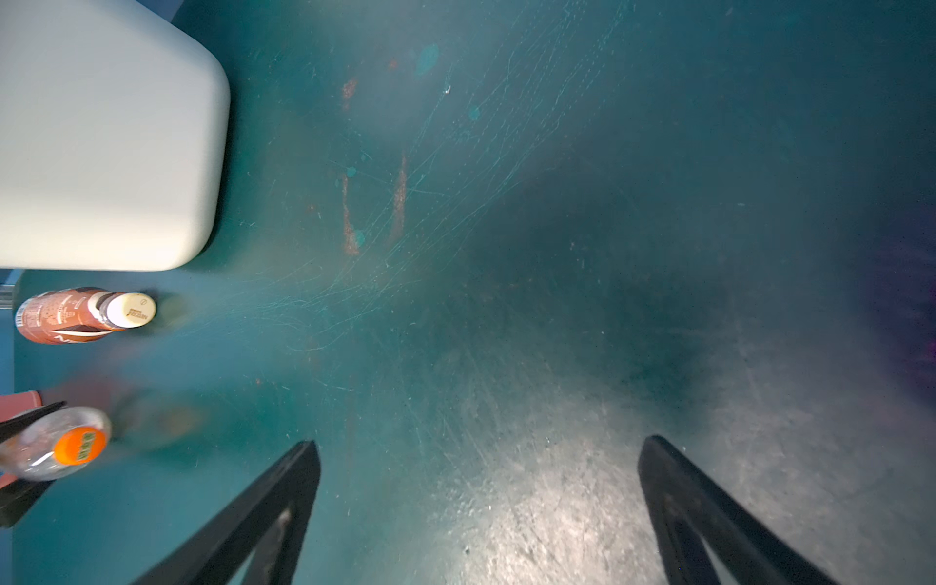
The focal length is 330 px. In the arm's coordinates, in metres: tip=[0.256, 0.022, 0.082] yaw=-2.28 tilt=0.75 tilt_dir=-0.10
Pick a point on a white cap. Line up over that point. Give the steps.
White cap: at (131, 307)
Where the gripper would land: (536, 399)
Error right in the picture ≈ -0.400 m
Error up in the picture ≈ 0.044 m
Picture right, in the arm's axes = (cos(yaw), sin(yaw)) = (cos(-2.28), sin(-2.28)) = (-0.651, -0.759)
Picture up, in the arm's axes = (-sin(yaw), cos(yaw)) = (0.759, -0.651)
Move = error right × picture right + error up × picture up = -0.400 × (-0.651, -0.759) + 0.044 × (0.759, -0.651) = (0.294, 0.275) m
Target = tip + move = (0.256, 0.022) + (0.294, 0.275) = (0.550, 0.297) m
Length of the move = √(0.294² + 0.275²) = 0.403 m
Lined up before the move (within 0.02 m)? 0.403 ≥ 0.02, so no
